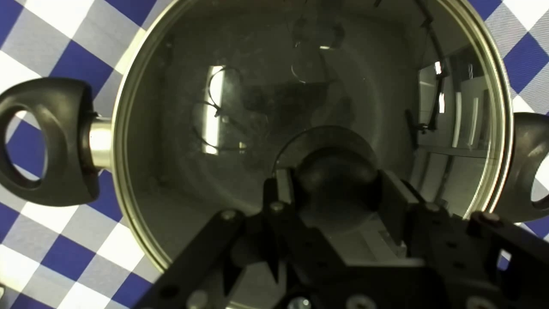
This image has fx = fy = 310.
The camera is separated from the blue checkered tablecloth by 32.8 cm.
